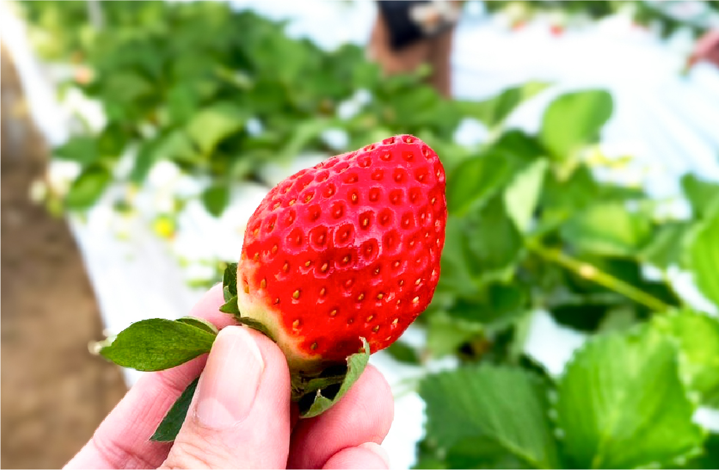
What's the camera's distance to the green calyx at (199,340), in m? Looks like 0.21 metres.
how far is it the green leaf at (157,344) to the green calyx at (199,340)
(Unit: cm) Somewhere around 1 centimetre.
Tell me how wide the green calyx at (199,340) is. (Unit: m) It measures about 0.05 metres.
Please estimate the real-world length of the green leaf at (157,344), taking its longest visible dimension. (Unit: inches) 1 inch or so.
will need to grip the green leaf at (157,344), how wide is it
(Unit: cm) About 1 centimetre across.
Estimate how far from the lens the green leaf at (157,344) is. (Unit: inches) The green leaf at (157,344) sits about 8 inches away.
